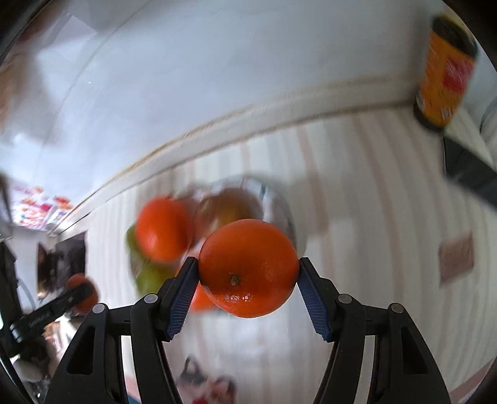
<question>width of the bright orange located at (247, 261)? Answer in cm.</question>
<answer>5.6cm</answer>
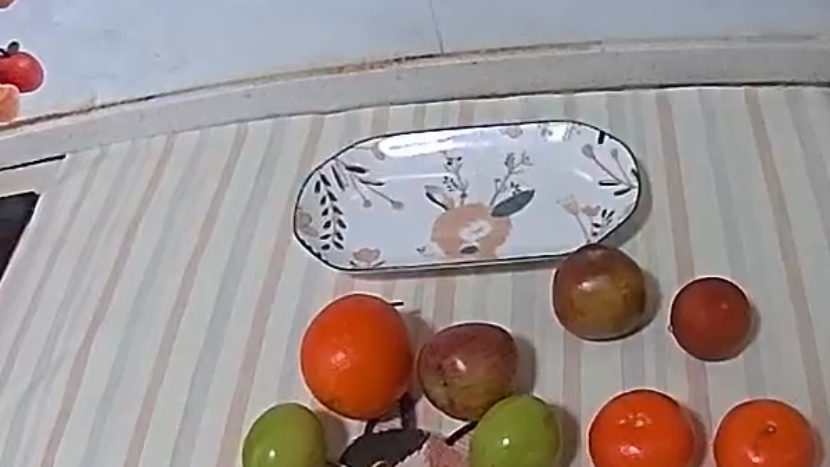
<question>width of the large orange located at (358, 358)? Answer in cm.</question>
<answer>7.4cm</answer>
